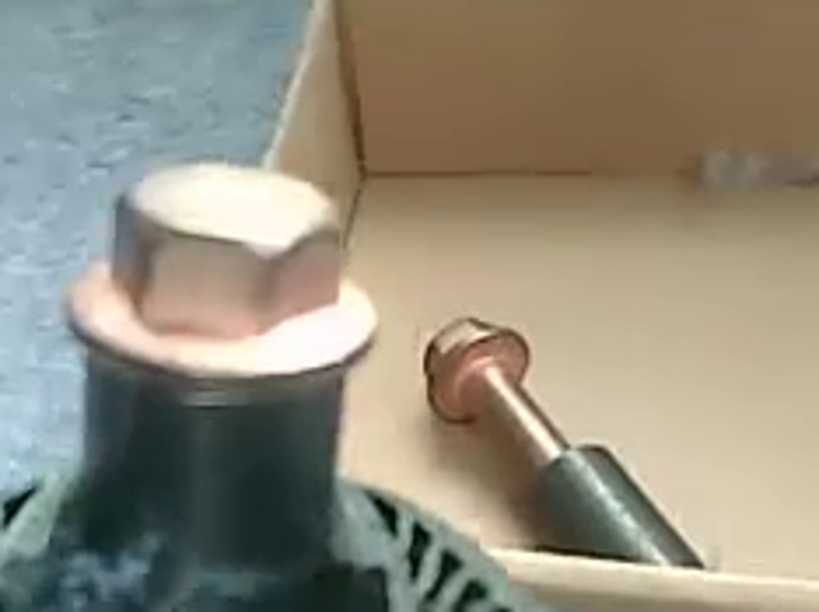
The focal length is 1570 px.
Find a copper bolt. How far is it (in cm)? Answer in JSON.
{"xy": [477, 358], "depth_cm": 28.5}
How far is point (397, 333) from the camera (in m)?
0.32
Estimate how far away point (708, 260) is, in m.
0.32
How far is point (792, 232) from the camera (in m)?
0.32
